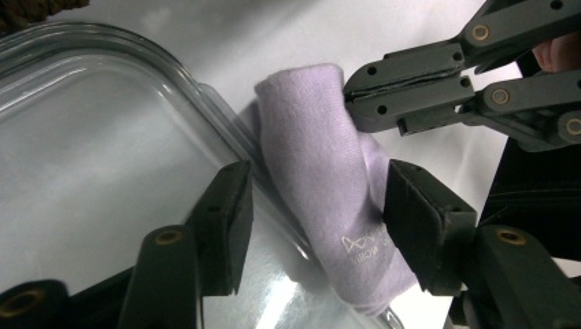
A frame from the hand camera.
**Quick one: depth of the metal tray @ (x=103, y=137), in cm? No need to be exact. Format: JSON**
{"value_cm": 9}

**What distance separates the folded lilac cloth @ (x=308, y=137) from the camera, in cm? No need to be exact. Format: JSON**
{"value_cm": 9}

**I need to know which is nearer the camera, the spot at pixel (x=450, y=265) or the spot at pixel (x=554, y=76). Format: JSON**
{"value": "spot at pixel (x=450, y=265)"}

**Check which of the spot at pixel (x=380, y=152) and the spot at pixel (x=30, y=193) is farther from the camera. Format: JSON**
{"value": "spot at pixel (x=380, y=152)"}

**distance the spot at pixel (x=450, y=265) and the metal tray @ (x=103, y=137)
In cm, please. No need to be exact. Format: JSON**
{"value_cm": 10}

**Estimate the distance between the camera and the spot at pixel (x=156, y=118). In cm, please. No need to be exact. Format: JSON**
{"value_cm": 10}

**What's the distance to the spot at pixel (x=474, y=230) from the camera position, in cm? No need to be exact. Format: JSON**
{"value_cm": 6}

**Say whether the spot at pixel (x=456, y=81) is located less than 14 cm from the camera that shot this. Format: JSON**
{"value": true}

